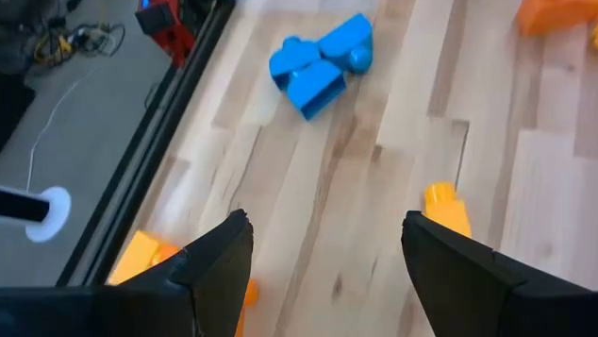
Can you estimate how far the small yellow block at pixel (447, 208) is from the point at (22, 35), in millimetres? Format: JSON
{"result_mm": 3263}

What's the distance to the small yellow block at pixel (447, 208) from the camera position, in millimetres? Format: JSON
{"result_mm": 260}

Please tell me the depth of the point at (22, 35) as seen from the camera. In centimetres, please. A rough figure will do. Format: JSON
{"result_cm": 236}

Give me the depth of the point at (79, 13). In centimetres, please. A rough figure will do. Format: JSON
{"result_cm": 229}

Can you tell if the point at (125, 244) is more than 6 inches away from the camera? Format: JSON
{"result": true}

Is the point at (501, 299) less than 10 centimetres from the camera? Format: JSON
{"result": true}

